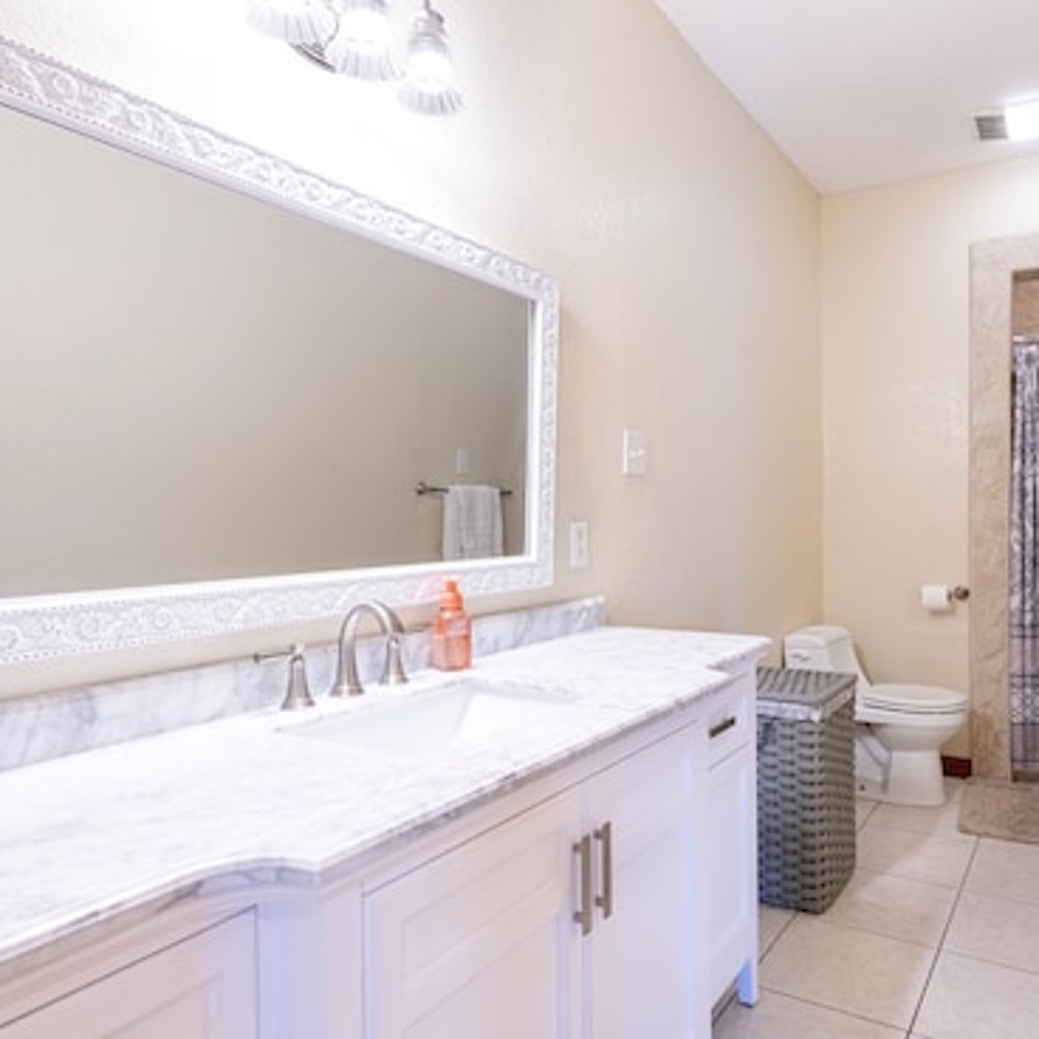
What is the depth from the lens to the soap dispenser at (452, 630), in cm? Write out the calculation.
Opposite edges: (452, 578), (452, 671)
Real span across the line of sight ≈ 17.3 cm
Span in pixels = 671 − 578 = 93 px
Focal length ≈ 810 px
Distance = focal length × real span ÷ span in pixels = 810 × 17.3 ÷ 93 = 150.7 cm
